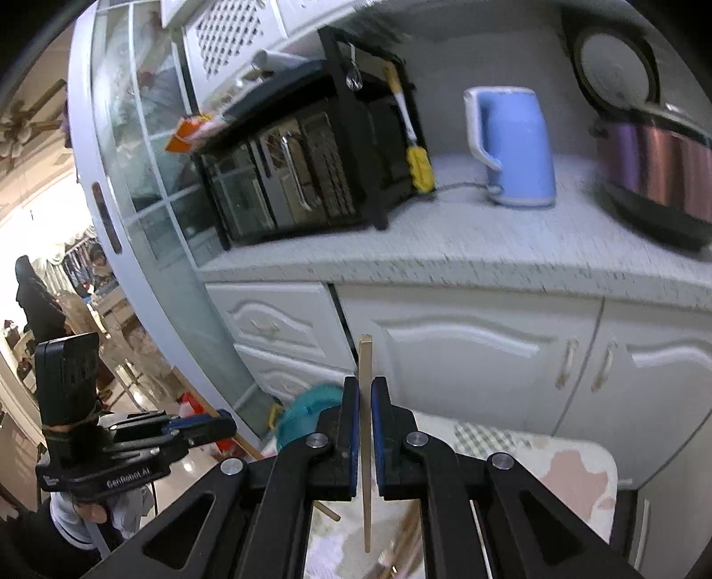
Q1. What depth would a depth sensor at the camera report for the surface at (329, 504)?
A1. approx. 13 in

Q2. What depth would a depth sensor at the camera report for the surface at (447, 254)?
A2. approx. 13 in

Q3. What depth would a depth sensor at the camera report for the surface at (185, 442)?
A3. approx. 6 in

Q4. What depth would a depth sensor at the camera report for the surface at (181, 398)?
A4. approx. 52 in

